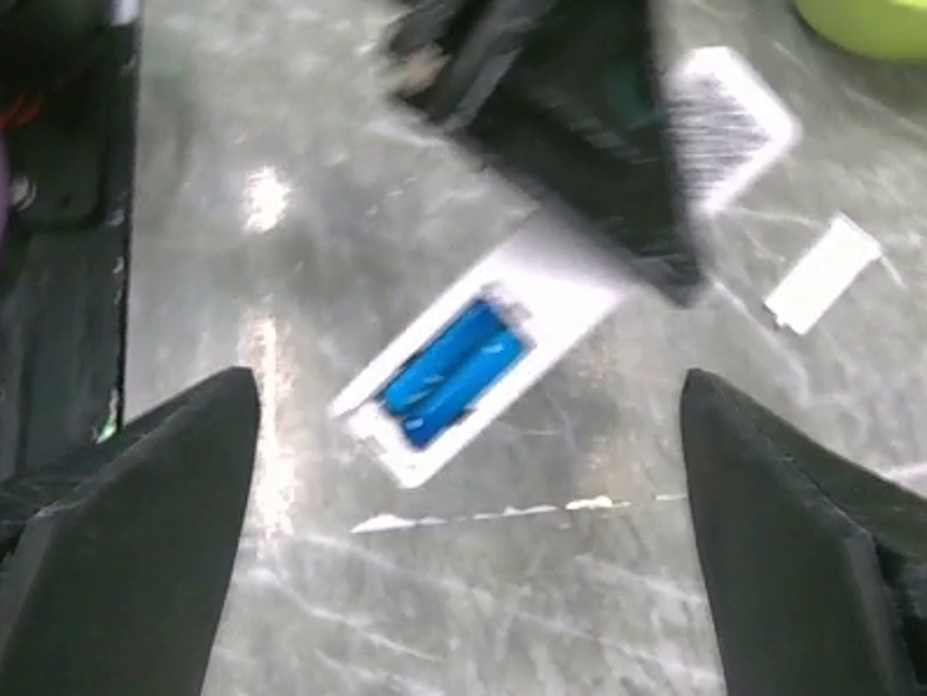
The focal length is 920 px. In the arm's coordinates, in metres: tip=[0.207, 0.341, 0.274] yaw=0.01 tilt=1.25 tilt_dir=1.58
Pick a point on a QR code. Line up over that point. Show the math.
QR code: at (732, 127)
Going straight down, the gripper lands at: (493, 548)
Error right in the picture: about 0.069 m
Error up in the picture: about 0.094 m
Picture right, in the arm's axes = (cos(yaw), sin(yaw)) = (cos(0.01), sin(0.01)) = (1.000, 0.010)
Picture up, in the arm's axes = (-sin(yaw), cos(yaw)) = (-0.010, 1.000)
Move = error right * picture right + error up * picture up = 0.069 * (1.000, 0.010) + 0.094 * (-0.010, 1.000) = (0.068, 0.095) m
Target = tip + move = (0.207, 0.341) + (0.068, 0.095) = (0.275, 0.436) m
Length of the move = sqrt(0.068^2 + 0.095^2) = 0.117 m
Already lined up (within 0.02 m)? 0.117 >= 0.02, so no
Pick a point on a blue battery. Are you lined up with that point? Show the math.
Blue battery: at (437, 360)
Going straight down, the gripper lands at: (493, 548)
Error right in the picture: about -0.013 m
Error up in the picture: about 0.037 m
Picture right, in the arm's axes = (cos(yaw), sin(yaw)) = (cos(0.01), sin(0.01)) = (1.000, 0.010)
Picture up, in the arm's axes = (-sin(yaw), cos(yaw)) = (-0.010, 1.000)
Move = error right * picture right + error up * picture up = -0.013 * (1.000, 0.010) + 0.037 * (-0.010, 1.000) = (-0.013, 0.037) m
Target = tip + move = (0.207, 0.341) + (-0.013, 0.037) = (0.194, 0.378) m
Length of the move = sqrt((-0.013)^2 + 0.037^2) = 0.039 m
Lined up (within 0.02 m)? 0.039 >= 0.02, so no
